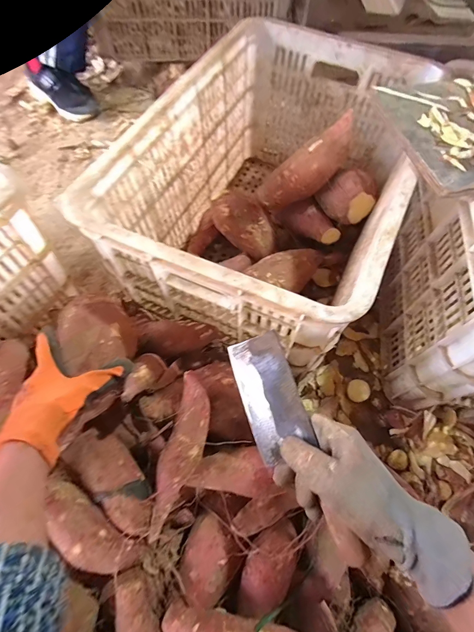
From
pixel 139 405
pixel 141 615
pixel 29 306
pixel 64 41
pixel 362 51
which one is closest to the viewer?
pixel 141 615

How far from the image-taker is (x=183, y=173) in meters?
0.55

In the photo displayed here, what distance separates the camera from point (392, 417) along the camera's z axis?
50.6cm

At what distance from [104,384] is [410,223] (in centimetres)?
56.8

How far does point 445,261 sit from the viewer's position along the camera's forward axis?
43.4 cm

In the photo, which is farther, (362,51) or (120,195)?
(362,51)

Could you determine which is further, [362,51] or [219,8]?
[219,8]

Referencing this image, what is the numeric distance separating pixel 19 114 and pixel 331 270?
0.94 meters

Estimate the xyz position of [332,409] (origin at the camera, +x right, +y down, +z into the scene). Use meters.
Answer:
(0.162, 0.158, 0.529)

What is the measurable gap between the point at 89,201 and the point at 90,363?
19.8 centimetres

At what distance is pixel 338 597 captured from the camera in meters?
0.39

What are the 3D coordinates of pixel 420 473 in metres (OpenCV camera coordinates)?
(0.280, 0.240, 0.478)

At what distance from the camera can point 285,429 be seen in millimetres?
317

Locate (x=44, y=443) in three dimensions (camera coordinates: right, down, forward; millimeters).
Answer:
(-168, 112, 274)

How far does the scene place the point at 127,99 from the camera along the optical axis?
2.940 feet

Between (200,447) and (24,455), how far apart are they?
166mm

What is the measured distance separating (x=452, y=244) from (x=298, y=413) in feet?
1.05

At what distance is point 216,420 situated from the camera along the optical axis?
39.3 centimetres

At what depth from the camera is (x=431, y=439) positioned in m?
0.49

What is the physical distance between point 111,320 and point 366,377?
17.09 inches

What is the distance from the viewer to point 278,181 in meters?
0.56

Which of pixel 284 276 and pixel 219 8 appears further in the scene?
pixel 219 8

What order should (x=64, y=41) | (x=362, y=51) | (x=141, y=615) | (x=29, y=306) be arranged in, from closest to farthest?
(x=141, y=615) < (x=29, y=306) < (x=362, y=51) < (x=64, y=41)
